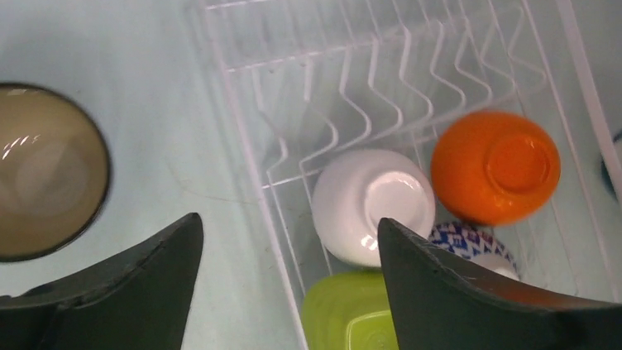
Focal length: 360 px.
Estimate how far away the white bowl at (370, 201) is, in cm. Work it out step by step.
True span ≈ 10.3 cm
Opposite edges: (319, 236), (422, 171)
Span in pixels = sqrt((422 - 319)^2 + (236 - 171)^2) = 122 px
Depth = focal length * true span / span in pixels = 360 * 10.3 / 122 = 30.4 cm
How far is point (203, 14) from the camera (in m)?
0.34
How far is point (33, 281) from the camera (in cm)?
29.3
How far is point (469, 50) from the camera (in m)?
0.41
